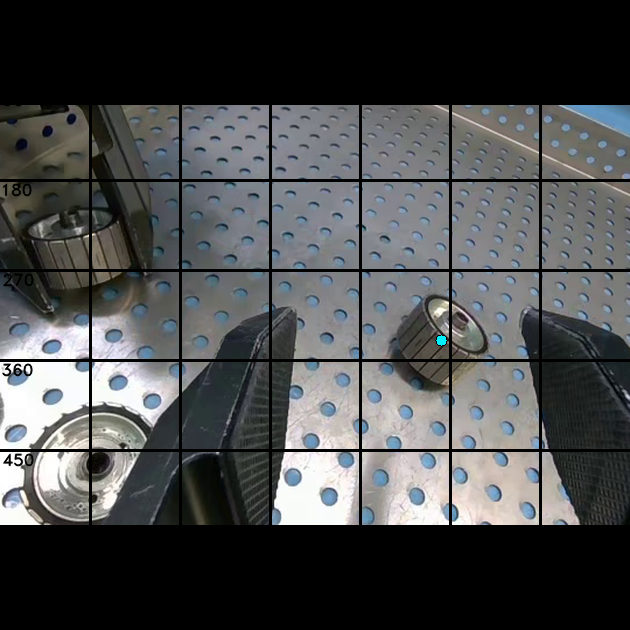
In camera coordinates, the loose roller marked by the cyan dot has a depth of 19 cm.
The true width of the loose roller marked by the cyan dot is 3 cm.
